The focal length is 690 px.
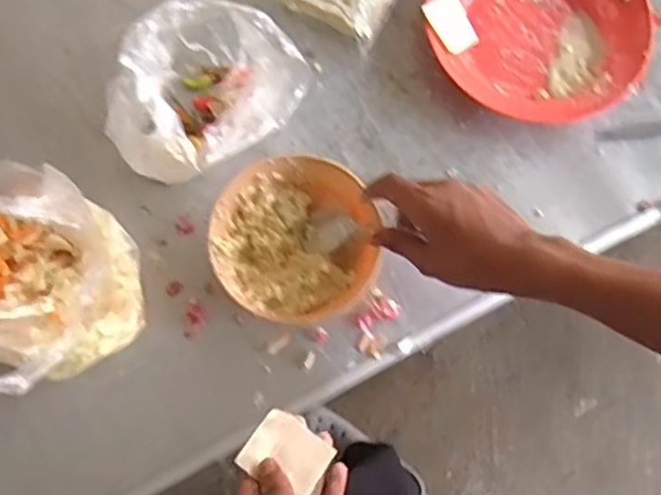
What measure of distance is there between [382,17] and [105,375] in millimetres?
420

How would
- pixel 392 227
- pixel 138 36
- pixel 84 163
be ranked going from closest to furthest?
pixel 138 36, pixel 392 227, pixel 84 163

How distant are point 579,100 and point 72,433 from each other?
21.70 inches

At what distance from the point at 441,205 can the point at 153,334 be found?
0.911 feet

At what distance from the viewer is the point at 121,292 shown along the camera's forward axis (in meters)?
0.567

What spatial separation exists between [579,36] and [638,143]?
0.123m

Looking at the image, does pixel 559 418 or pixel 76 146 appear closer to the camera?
pixel 76 146

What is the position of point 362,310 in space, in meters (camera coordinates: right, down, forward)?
(0.028, 0.056, 0.613)

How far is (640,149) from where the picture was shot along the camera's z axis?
2.169 feet

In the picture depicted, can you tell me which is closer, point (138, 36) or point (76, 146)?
point (138, 36)

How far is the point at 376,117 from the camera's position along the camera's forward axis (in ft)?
2.162

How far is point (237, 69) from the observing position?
2.112 feet

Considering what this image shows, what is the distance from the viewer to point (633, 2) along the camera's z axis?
677 millimetres

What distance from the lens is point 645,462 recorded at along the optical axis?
1.293 m

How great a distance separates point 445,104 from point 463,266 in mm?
221

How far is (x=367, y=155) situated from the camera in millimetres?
655

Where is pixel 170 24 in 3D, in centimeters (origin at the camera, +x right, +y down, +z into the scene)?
(-11.6, -16.2, 49.7)

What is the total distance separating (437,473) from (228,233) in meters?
0.864

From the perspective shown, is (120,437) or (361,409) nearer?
(120,437)

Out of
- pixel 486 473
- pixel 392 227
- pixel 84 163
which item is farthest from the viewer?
pixel 486 473

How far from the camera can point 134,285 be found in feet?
1.888

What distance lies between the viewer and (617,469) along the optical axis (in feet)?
4.240

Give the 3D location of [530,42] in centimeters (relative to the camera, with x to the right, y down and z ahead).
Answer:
(20.0, -20.5, 69.2)
